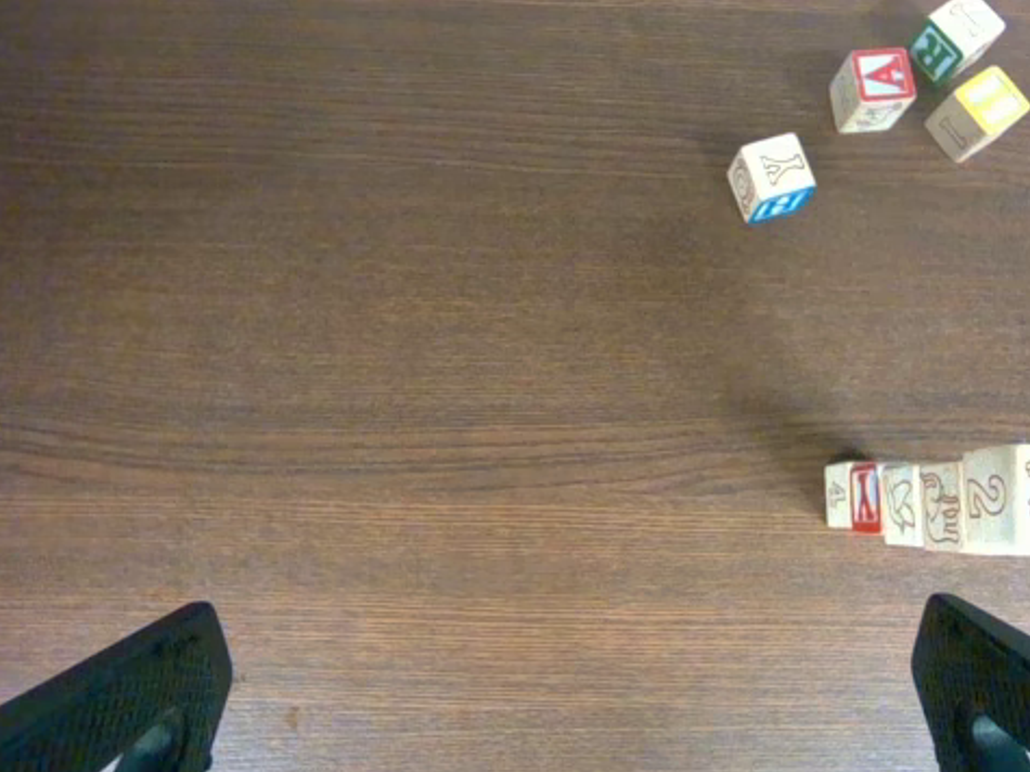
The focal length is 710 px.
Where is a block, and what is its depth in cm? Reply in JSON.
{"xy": [770, 172], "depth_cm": 35.0}
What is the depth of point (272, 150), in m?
0.378
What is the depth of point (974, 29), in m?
0.368
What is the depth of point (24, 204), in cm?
36.8
